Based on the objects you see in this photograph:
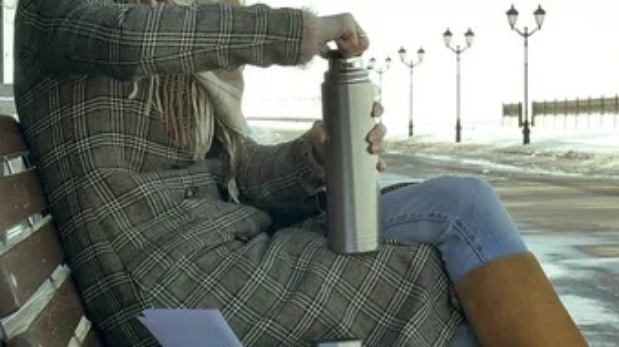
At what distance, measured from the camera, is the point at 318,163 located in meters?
3.98

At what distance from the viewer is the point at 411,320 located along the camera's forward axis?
3393 millimetres

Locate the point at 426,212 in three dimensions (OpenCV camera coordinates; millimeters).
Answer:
(233, 78, 3448)

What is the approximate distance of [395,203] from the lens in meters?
3.55

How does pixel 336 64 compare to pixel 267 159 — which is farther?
pixel 267 159

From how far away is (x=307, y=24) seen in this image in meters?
3.27

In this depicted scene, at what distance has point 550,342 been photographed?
3288 millimetres

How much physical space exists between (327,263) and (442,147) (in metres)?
54.2

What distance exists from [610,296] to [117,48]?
8338 mm

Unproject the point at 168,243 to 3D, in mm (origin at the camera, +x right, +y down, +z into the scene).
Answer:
(-278, 139, 3413)

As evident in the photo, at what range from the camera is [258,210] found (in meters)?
3.80

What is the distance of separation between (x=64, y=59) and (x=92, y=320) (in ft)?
1.83

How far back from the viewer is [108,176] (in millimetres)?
3443

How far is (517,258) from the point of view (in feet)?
11.0

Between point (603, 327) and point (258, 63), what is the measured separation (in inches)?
266

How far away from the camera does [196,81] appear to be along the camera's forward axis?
363cm

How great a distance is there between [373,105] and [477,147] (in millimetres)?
51352

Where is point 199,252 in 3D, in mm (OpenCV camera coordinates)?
(-217, 157, 3417)

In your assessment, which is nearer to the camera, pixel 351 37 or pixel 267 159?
pixel 351 37

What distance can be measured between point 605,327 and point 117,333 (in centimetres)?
660
